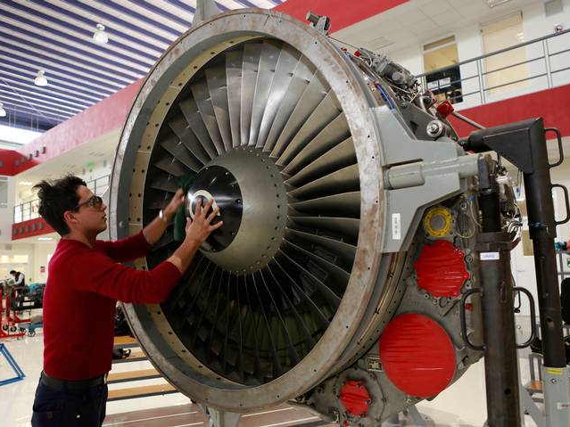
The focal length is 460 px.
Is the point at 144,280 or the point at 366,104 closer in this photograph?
the point at 366,104

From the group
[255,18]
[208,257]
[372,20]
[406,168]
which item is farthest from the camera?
[372,20]

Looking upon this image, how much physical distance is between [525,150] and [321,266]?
959 millimetres

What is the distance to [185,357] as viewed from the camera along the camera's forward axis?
7.45 feet

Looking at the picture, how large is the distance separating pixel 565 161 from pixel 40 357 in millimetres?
10822

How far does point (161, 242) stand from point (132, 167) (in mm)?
435

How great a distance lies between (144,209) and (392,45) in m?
9.99

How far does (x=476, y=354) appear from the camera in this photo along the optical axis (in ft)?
5.48

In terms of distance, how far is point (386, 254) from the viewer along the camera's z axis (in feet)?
5.05

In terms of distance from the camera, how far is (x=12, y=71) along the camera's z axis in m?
17.2

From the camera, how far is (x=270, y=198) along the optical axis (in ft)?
6.79

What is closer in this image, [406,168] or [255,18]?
[406,168]

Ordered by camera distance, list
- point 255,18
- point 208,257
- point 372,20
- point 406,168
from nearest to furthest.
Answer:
point 406,168, point 255,18, point 208,257, point 372,20

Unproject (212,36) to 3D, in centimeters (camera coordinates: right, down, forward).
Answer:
(-33, -81, 208)

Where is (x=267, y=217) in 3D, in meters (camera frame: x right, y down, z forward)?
(-0.08, 0.02, 2.06)

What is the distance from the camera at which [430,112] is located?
2326mm

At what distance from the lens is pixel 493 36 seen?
10.7m

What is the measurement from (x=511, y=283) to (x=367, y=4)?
874 centimetres

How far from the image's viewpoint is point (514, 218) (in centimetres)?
191

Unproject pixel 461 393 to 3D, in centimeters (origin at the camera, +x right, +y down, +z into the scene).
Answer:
(196, 200, 504)

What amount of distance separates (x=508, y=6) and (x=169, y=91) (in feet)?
31.6

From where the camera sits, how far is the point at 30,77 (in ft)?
58.3
